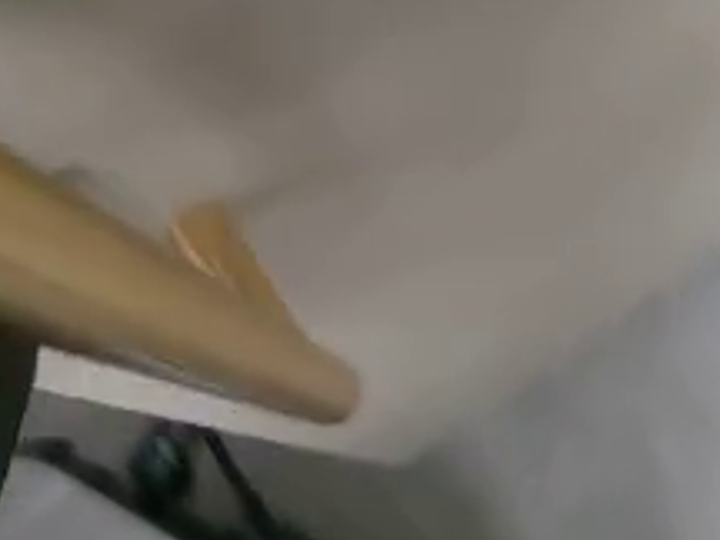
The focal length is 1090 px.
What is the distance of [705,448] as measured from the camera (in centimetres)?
70.9

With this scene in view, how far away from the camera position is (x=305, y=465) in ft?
2.472

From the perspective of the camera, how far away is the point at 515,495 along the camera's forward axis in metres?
0.725

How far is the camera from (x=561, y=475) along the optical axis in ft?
2.369

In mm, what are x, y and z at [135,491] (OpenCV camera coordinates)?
(-109, 108, 537)

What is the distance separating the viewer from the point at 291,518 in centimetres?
74.7

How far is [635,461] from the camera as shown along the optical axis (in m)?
0.715

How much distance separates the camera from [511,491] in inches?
28.57

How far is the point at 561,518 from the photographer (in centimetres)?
71.6

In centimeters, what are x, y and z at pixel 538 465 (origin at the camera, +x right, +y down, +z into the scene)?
(12.0, 13.0, 72.6)

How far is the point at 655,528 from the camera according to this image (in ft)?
2.310
